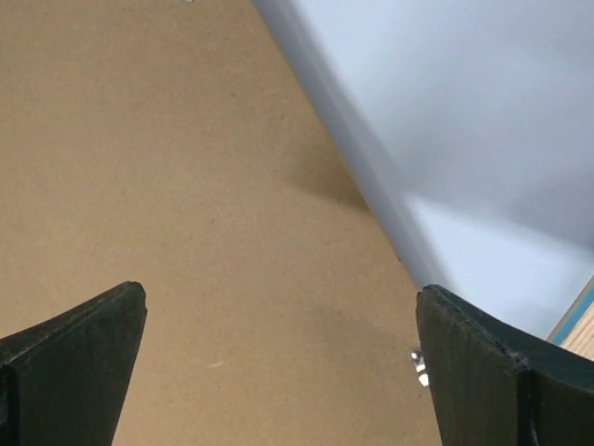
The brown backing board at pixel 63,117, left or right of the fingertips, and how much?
0.104 m left, approximately.
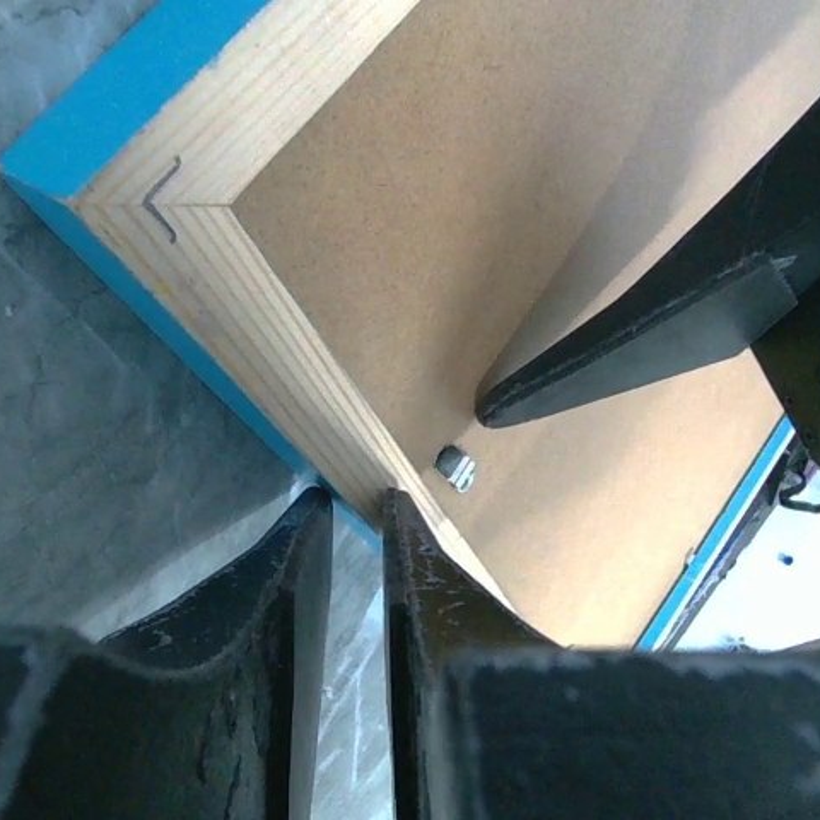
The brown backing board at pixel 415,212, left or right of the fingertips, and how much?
0.011 m right, approximately.
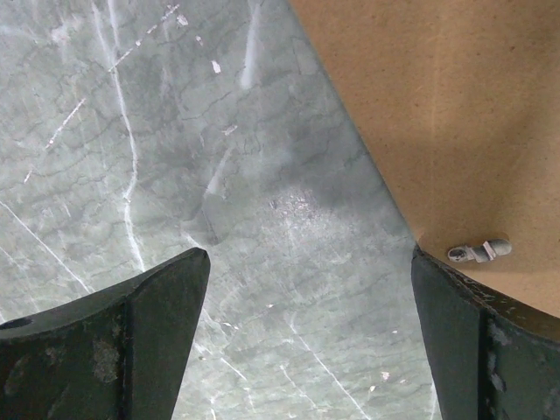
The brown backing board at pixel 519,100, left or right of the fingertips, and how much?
0.065 m right, approximately.
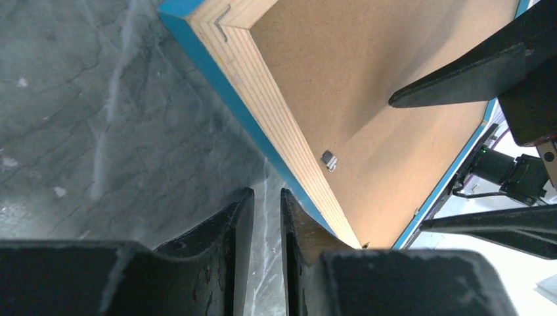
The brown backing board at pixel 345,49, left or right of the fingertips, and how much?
0.038 m right, approximately.
